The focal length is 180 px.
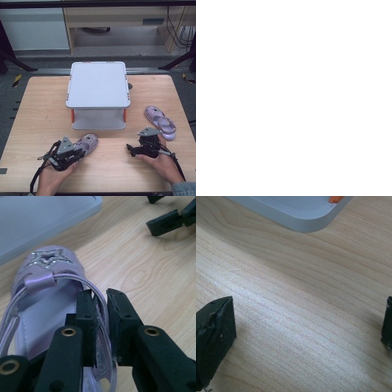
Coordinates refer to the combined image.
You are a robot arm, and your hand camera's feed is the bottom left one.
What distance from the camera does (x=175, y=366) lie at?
0.055m

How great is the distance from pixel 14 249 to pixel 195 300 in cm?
21.4

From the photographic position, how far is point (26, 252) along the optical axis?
207 millimetres

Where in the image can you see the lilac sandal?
[43, 297]

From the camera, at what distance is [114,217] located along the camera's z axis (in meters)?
0.269

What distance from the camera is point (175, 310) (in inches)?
7.79

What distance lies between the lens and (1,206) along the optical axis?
23.4 centimetres

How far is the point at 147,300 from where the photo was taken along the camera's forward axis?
0.652 feet

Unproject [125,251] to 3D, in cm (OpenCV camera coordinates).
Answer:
(3.5, -5.6, 23.4)

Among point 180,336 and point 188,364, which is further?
point 180,336

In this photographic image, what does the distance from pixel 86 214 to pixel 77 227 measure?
0.026 meters

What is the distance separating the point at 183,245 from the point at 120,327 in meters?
0.226

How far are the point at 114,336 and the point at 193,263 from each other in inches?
7.94

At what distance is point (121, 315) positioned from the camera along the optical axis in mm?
79

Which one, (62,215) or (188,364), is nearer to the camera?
(188,364)

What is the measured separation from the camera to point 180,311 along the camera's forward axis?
0.198m

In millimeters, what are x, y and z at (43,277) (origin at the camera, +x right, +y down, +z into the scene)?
(-30, -9, 97)

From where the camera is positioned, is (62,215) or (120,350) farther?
(62,215)
